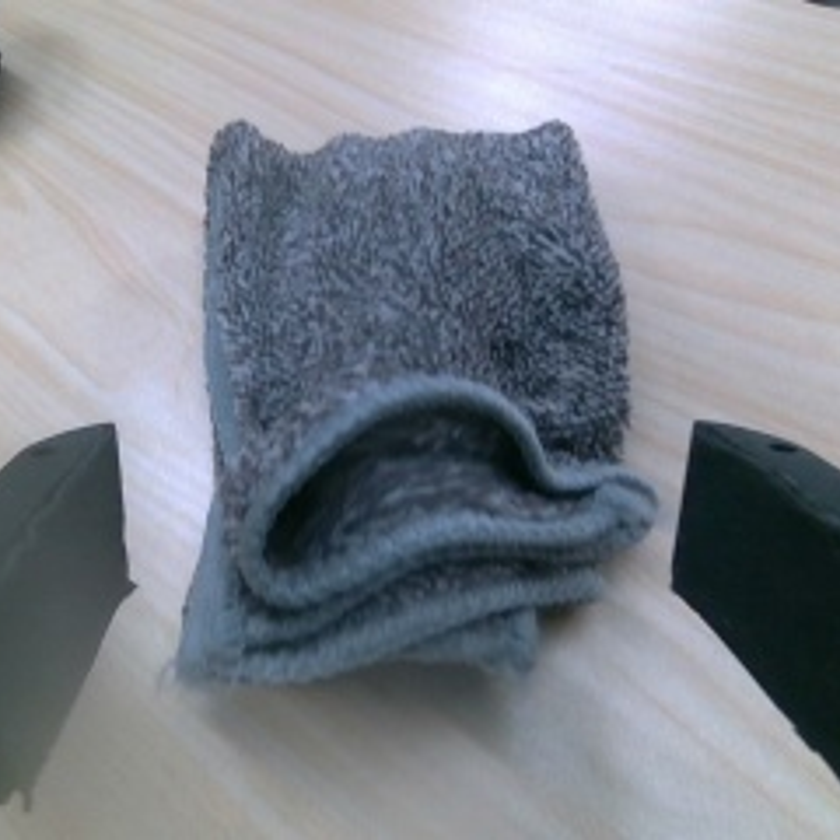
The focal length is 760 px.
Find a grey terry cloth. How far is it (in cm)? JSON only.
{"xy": [425, 502], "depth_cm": 11.4}
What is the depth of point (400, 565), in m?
0.11
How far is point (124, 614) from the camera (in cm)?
16.2
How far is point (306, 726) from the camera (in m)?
0.14
